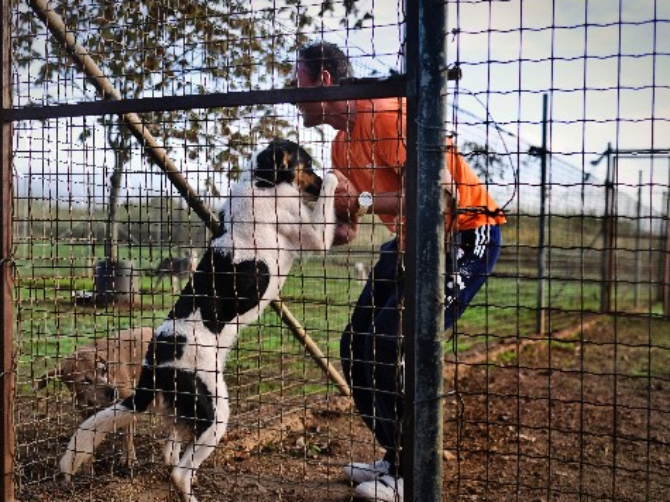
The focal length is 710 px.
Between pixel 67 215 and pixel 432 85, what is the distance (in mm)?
1926

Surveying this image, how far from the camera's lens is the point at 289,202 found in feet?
12.9

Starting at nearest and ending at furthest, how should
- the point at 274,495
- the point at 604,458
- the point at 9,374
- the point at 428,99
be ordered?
the point at 428,99, the point at 9,374, the point at 274,495, the point at 604,458

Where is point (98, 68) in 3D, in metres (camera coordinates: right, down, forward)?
(-1.16, -0.90, 3.44)

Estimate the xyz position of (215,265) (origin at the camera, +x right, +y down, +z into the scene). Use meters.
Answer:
(-0.64, 0.08, 3.73)

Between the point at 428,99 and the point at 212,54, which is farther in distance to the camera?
the point at 212,54

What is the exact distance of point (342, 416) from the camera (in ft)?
18.3

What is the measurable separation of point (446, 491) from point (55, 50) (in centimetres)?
301

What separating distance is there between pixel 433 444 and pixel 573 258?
11.3m

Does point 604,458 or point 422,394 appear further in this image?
point 604,458

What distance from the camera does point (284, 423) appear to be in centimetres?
499

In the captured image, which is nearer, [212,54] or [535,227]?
[212,54]

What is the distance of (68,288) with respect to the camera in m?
3.50

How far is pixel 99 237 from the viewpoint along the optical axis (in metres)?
3.47

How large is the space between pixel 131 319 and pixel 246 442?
167cm

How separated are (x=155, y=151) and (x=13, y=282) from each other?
939 millimetres

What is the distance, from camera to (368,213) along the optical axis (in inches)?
122

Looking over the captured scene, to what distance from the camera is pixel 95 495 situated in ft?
11.7

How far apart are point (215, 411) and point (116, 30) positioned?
1.98 m

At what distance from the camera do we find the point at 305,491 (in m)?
3.77

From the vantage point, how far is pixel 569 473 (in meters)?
4.25

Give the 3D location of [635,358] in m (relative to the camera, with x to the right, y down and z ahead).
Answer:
(3.77, 1.35, 9.01)

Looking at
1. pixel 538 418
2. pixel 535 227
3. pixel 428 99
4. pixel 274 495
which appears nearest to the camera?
pixel 428 99
